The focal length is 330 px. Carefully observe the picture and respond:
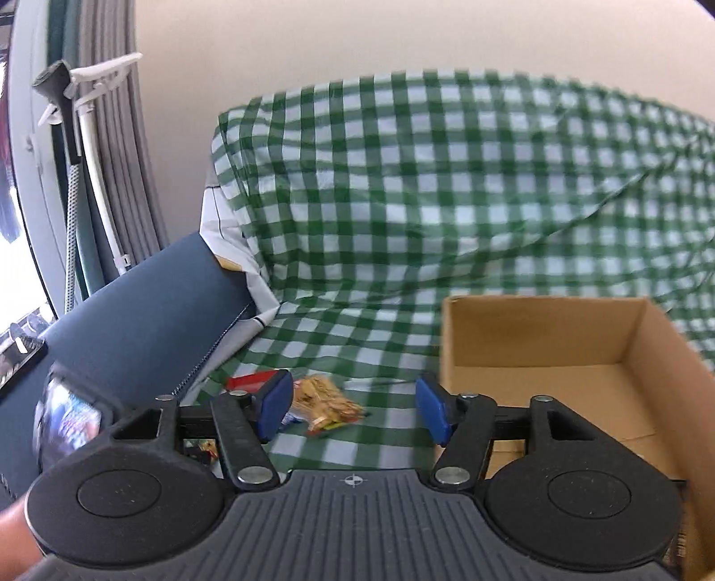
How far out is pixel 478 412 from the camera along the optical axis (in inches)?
3.27

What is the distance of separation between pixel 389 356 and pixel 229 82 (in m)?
0.773

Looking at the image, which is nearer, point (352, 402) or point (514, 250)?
point (352, 402)

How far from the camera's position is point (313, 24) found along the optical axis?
22.70 inches

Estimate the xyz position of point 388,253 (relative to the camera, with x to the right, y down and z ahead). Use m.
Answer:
(0.059, -0.082, 0.587)

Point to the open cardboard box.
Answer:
[536, 331]

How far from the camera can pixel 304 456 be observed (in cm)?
33.8

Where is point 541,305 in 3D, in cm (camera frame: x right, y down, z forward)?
(21.5, 0.7, 34.0)

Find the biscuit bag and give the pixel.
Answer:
(324,402)

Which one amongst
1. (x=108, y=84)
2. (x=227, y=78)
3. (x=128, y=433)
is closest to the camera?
(x=128, y=433)

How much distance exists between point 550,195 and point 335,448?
54.3cm

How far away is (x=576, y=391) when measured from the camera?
332 mm

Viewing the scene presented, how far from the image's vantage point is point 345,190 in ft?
1.803

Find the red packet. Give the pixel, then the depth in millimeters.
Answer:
[248,382], 437 millimeters

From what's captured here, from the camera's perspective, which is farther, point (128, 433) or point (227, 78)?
point (227, 78)

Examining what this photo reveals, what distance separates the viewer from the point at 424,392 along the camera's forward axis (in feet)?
0.364

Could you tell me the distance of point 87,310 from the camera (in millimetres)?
326

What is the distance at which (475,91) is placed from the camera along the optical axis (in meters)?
0.504

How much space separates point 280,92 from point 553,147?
21.71 inches

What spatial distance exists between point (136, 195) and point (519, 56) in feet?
3.500
